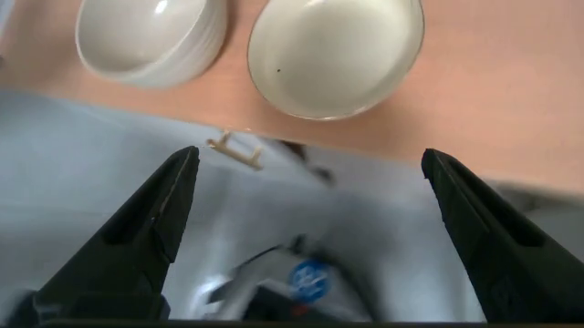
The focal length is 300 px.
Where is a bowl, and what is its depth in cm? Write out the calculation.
Location: (333, 50)
Edges: (248, 60), (414, 60)
Size in pixels = 414 - 248 = 166 px
True size: about 13.9 cm
Distance = focal length * true size / size in pixels = 300 * 13.9 / 166 = 25.1 cm
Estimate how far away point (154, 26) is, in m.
0.31
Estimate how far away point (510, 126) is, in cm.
21.5
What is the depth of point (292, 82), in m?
0.28
